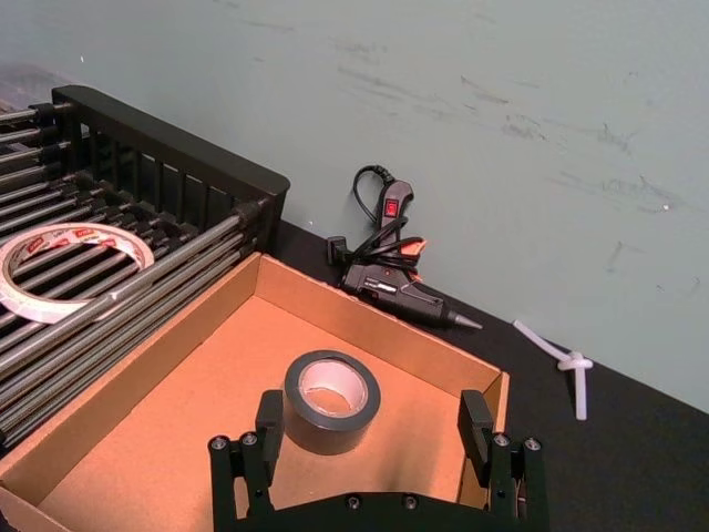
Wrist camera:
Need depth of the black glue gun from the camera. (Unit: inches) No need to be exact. 14 in
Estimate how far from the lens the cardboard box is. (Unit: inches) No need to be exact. 9 in
